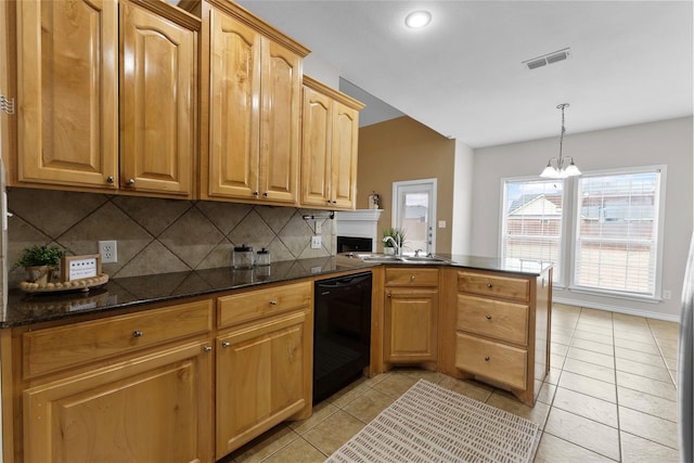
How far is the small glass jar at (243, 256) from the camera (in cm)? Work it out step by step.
Endpoints: (243, 244), (243, 268)
Physical span ≈ 16.9 cm
Span in the image = 268 − 244 = 24 px
Focal length ≈ 290 px
Depth = focal length × physical span ÷ span in the image = 290 × 16.9 ÷ 24 = 204.2 cm
